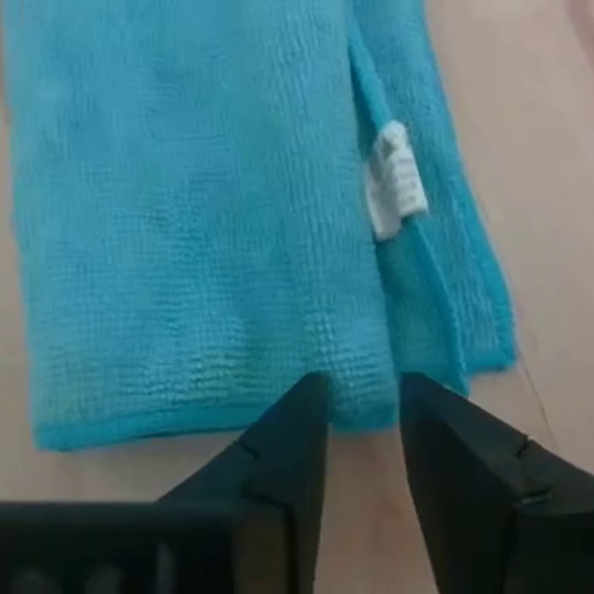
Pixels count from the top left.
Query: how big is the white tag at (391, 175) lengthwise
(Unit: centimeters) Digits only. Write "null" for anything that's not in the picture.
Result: 2.2
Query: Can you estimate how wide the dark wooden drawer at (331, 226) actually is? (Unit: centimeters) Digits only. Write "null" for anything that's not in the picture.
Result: null
